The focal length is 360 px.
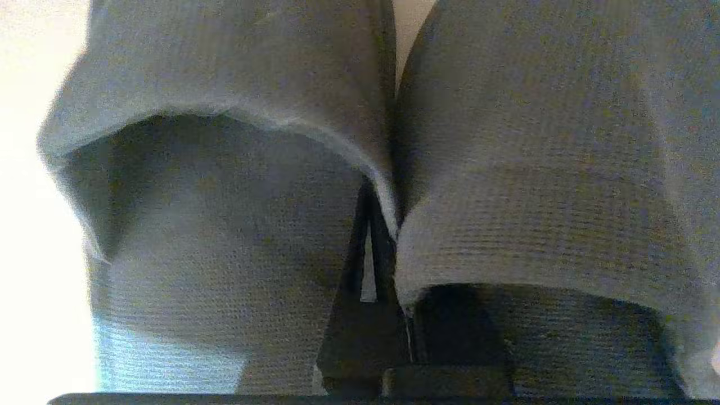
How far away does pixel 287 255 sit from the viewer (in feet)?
0.40

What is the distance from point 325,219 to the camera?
130 millimetres

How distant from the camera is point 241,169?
5.12 inches

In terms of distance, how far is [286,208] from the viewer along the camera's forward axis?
0.13 m

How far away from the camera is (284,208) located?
0.430 feet

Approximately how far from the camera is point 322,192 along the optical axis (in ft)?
0.43
